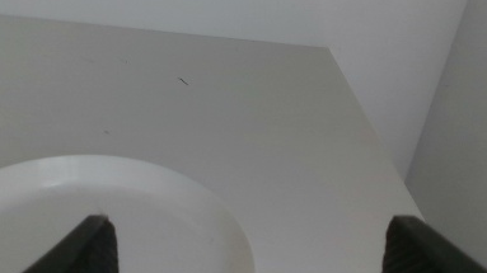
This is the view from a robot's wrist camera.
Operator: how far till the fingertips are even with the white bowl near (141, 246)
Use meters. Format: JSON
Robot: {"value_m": 0.189}
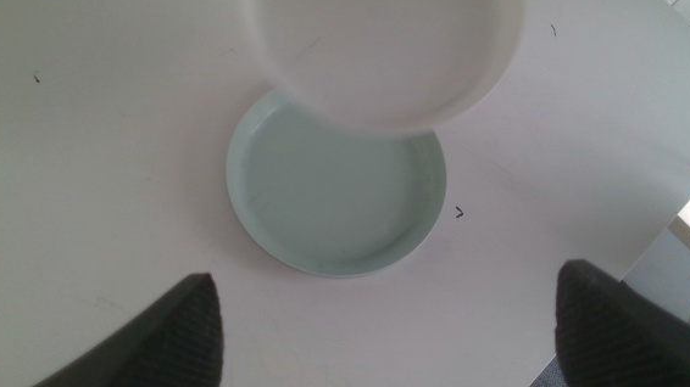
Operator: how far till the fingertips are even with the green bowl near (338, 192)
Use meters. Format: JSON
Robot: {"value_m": 0.344}
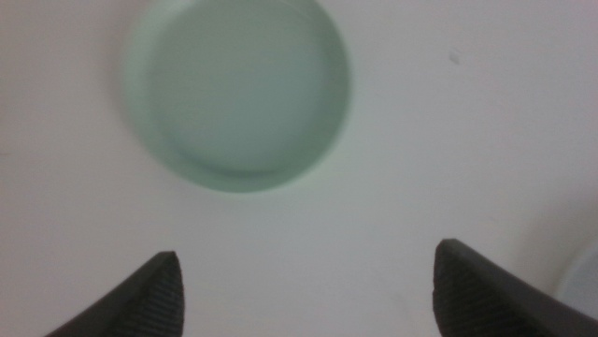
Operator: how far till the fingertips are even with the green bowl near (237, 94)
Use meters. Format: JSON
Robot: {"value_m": 0.261}
